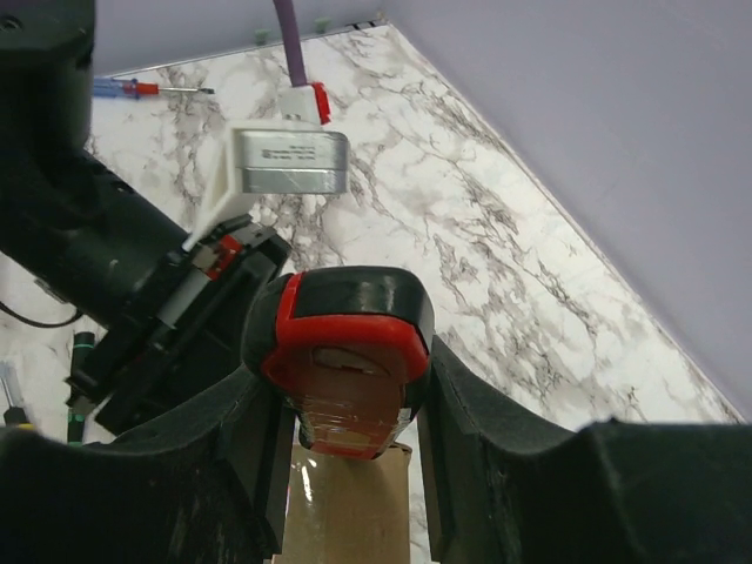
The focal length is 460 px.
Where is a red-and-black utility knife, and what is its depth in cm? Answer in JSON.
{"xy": [341, 335], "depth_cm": 7.6}
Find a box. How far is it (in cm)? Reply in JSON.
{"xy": [348, 505], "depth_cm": 21.4}
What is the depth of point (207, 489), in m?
0.061
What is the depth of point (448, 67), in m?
0.687
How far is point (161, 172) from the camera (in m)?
0.531
